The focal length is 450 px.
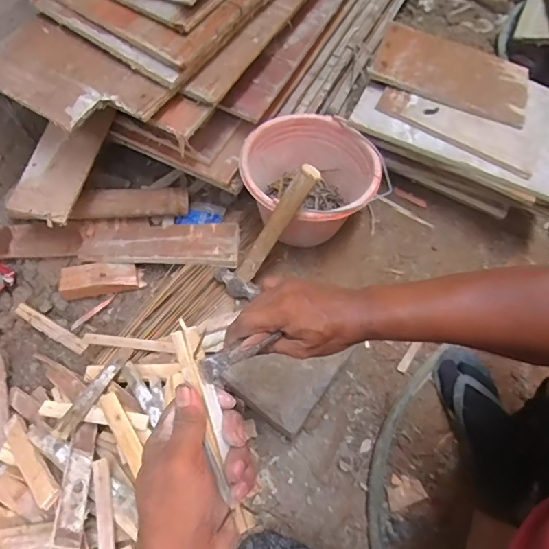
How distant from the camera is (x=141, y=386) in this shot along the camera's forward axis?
686mm

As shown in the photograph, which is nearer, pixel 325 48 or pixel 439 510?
pixel 439 510

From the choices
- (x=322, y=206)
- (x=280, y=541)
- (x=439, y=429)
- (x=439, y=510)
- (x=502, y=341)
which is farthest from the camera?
(x=322, y=206)

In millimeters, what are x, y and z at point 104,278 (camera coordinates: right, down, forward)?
(-327, 9, 862)

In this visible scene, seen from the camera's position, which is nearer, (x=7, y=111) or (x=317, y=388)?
(x=317, y=388)

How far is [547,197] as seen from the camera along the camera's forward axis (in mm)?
828

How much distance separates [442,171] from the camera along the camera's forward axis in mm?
887

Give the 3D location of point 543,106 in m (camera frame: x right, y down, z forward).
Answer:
(0.553, -0.344, 0.919)

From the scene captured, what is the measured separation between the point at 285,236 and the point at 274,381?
1.077ft

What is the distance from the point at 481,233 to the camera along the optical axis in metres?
0.996

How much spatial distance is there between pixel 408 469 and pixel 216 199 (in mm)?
661

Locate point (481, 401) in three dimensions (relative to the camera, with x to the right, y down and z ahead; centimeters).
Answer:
(34.9, 21.5, 75.6)

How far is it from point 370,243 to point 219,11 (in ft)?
1.681

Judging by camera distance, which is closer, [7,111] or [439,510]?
[439,510]

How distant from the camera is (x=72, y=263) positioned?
890 mm

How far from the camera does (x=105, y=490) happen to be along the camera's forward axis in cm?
58.2

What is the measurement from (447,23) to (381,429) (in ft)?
4.393

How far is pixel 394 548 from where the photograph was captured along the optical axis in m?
0.693

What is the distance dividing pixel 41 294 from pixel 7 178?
0.259 m

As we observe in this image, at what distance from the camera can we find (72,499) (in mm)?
533

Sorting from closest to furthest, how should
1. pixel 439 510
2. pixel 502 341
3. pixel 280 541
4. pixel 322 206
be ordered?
pixel 502 341 → pixel 280 541 → pixel 439 510 → pixel 322 206

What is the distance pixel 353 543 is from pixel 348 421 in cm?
18.3

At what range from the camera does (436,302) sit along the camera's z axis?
0.394 m
